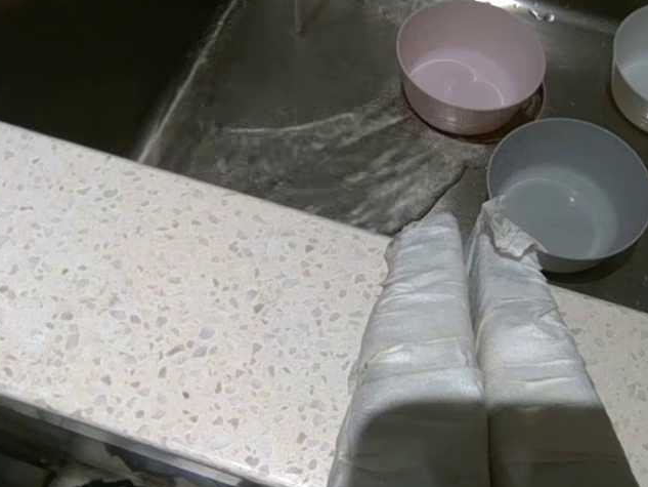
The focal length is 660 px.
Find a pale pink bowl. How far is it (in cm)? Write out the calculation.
Position in the image: (470, 51)
Opposite edges: (401, 67), (545, 67)
Size in the image = 545 - 401 = 144 px
Physical size: about 11.7 cm
Depth = focal length * physical size / size in the image = 660 * 11.7 / 144 = 53.6 cm
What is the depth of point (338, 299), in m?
0.23
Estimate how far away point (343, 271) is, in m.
0.24
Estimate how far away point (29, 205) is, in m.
0.24
